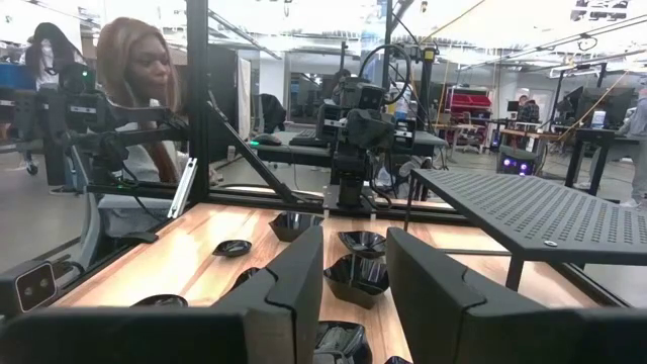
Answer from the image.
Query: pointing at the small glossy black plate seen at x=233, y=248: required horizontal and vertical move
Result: Left: 152 millimeters, down: 217 millimeters
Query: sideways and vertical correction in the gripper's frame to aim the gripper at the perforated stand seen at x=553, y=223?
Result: Right: 233 millimeters, down: 108 millimeters
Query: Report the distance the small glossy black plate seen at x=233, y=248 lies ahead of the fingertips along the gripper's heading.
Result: Roughly 345 millimeters
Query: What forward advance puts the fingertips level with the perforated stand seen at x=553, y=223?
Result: Roughly 216 millimeters
